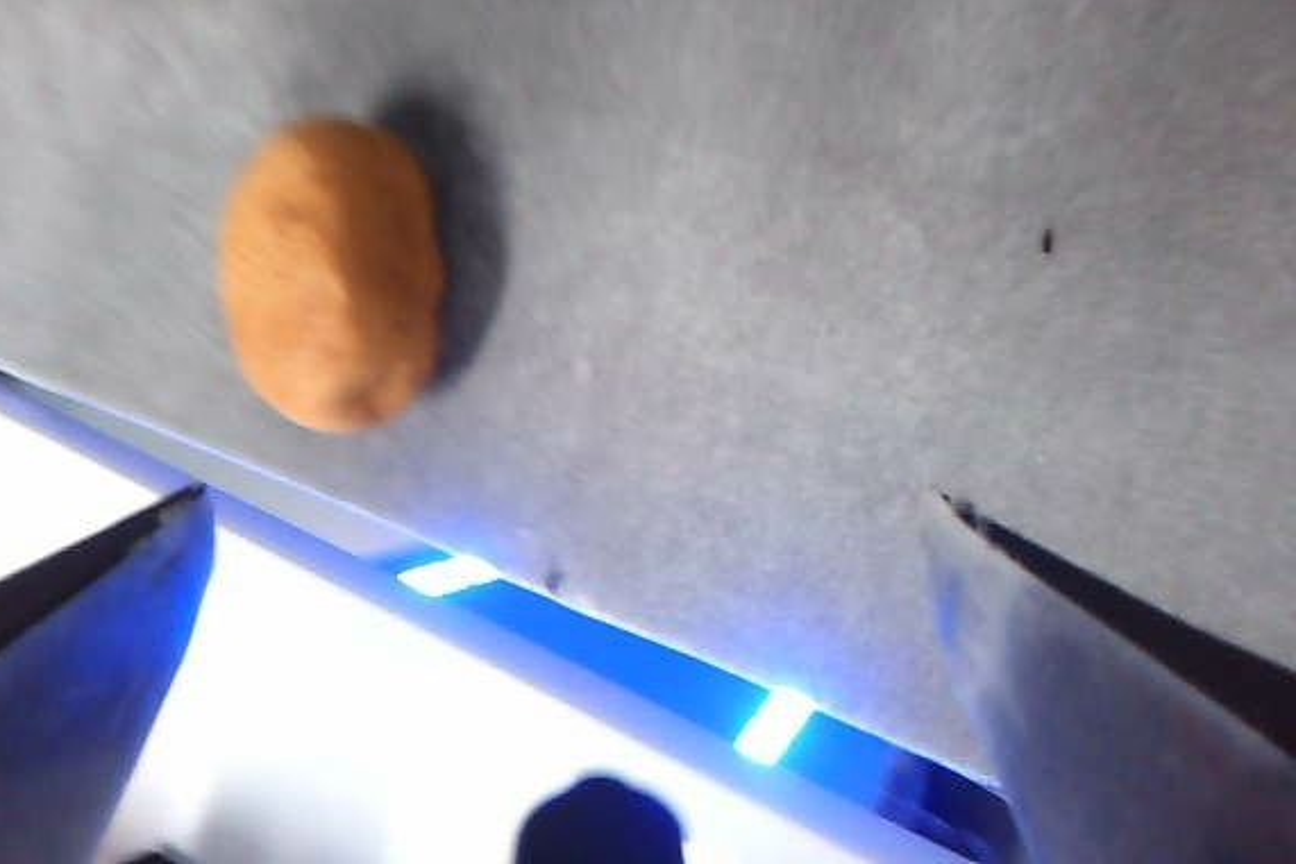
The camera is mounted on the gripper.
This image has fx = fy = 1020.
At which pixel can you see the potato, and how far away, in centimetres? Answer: (332, 273), 28 centimeters
